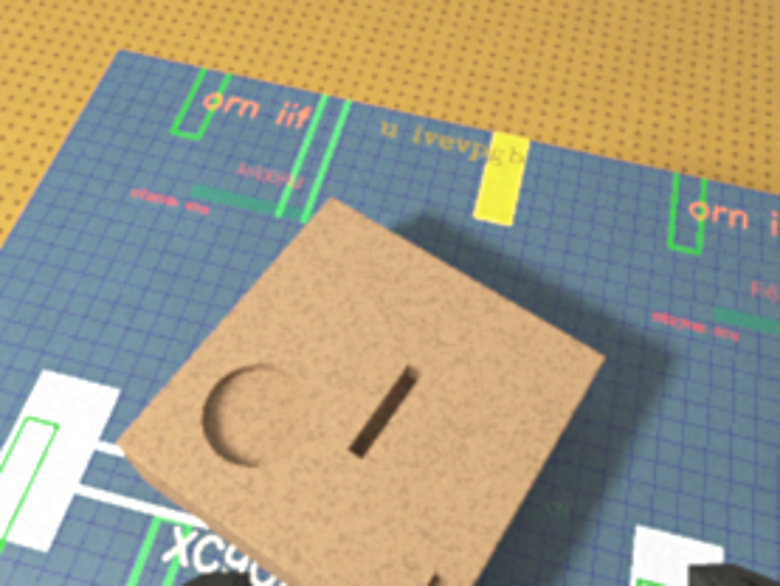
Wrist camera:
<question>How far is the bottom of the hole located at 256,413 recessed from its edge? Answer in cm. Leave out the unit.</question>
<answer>0.5</answer>
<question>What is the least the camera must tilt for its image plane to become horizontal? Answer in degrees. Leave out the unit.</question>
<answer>28</answer>
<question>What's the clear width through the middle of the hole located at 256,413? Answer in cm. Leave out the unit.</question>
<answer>3.5</answer>
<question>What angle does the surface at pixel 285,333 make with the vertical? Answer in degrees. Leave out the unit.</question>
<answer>90</answer>
